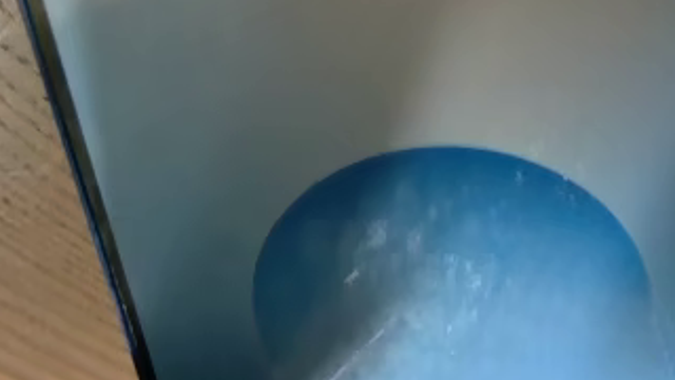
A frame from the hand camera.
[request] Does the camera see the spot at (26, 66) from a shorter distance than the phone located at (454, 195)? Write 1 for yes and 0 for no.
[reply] 0
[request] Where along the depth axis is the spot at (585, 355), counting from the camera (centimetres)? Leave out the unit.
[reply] 7.4
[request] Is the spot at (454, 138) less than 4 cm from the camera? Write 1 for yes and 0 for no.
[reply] 0
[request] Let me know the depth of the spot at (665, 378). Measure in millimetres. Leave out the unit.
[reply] 74
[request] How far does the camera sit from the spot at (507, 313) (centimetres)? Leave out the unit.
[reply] 7.4
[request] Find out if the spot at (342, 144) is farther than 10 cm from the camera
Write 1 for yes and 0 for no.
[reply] 0
